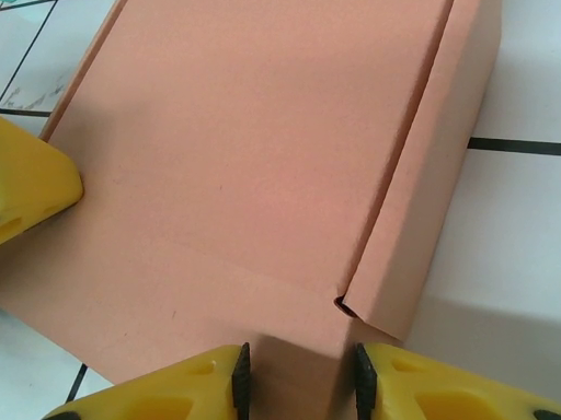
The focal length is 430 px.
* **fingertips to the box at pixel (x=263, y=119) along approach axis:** 0.05 metres
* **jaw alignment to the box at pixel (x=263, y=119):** left by 0.01 metres; up by 0.04 metres
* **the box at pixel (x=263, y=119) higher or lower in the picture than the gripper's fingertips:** higher
